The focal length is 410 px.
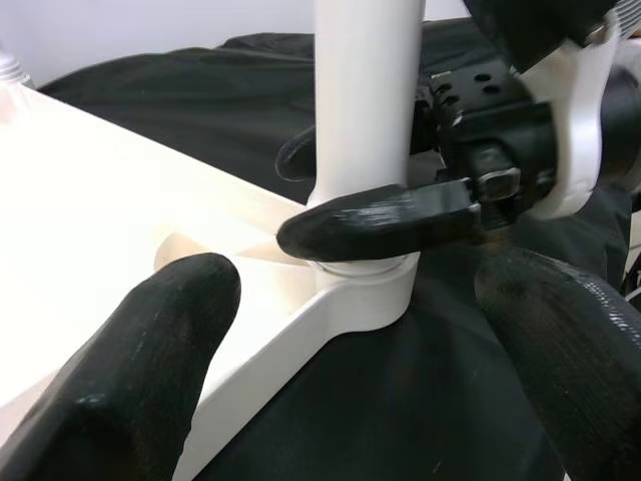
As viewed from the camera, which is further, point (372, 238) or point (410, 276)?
point (410, 276)

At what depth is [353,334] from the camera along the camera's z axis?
0.758ft

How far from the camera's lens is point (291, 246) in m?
0.15

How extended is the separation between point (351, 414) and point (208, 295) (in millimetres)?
145

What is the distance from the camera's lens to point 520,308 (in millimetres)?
81

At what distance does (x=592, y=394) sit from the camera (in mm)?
63

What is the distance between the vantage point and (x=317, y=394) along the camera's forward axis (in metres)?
0.21

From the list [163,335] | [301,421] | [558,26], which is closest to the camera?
[163,335]

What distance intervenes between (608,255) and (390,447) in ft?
0.68

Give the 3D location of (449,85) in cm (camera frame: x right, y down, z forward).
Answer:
(4.8, -5.9, 15.7)

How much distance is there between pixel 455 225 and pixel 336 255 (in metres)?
0.04

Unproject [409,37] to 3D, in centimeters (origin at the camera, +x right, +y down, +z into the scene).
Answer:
(2.9, -6.8, 13.8)

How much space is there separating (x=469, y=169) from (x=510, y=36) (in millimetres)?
42

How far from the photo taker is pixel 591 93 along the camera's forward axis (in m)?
0.13

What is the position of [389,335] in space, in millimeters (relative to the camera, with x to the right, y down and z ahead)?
(37, 56, 234)

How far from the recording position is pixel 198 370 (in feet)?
0.25

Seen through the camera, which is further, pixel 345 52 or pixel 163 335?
pixel 345 52

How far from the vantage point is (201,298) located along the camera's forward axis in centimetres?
7.9

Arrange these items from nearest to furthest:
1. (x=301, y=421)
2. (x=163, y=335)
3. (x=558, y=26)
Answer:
1. (x=163, y=335)
2. (x=558, y=26)
3. (x=301, y=421)

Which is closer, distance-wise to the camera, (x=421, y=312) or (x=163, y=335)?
(x=163, y=335)

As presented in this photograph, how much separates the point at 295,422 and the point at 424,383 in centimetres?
7.0

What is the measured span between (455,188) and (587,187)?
0.05 metres

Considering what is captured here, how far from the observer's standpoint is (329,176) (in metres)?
0.17
